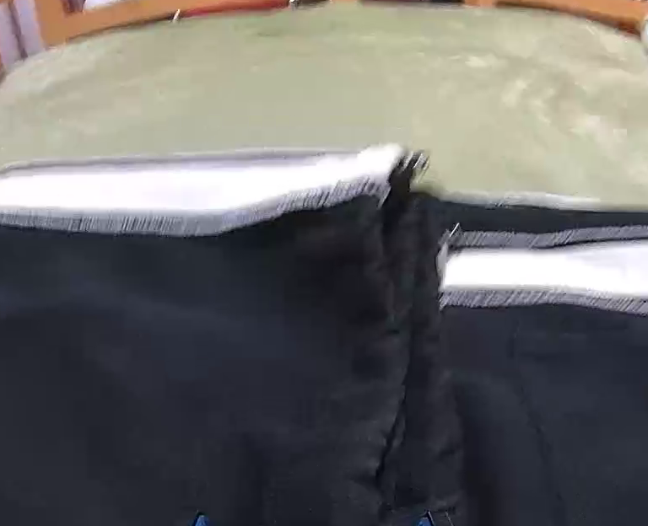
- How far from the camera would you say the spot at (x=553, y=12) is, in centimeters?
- Close to 95.9 cm.
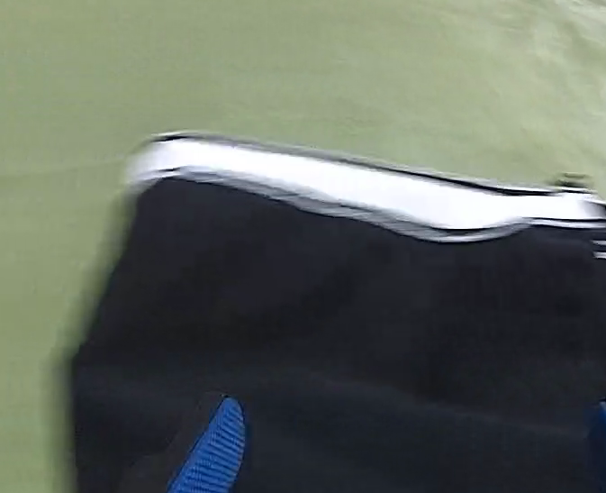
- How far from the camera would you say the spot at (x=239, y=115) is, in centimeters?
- Close to 39.2 cm.
